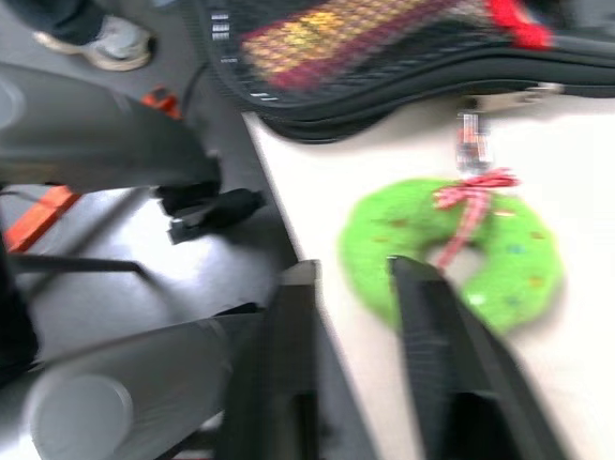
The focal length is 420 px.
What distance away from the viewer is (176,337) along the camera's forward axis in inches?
13.03

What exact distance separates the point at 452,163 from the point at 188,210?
522mm

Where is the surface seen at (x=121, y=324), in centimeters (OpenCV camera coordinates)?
(-38.8, 19.8, 88.2)

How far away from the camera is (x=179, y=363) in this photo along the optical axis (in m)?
0.311

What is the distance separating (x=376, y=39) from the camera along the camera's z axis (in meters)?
0.167

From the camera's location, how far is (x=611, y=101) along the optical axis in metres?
0.171

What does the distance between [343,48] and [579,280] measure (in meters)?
0.128

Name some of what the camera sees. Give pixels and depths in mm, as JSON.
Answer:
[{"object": "charm", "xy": [511, 290], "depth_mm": 143}]

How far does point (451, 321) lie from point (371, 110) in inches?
4.40

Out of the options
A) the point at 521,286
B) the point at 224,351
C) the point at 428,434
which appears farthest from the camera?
the point at 224,351

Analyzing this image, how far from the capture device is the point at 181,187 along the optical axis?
560mm

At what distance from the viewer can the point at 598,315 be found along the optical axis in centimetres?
15.7

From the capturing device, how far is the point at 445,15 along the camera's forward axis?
0.166 meters

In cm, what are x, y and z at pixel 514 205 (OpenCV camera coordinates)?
(7.6, -0.9, 15.3)

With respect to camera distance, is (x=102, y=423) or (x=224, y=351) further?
(x=224, y=351)

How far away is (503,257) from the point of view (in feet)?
0.486

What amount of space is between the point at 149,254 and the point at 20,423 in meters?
0.691
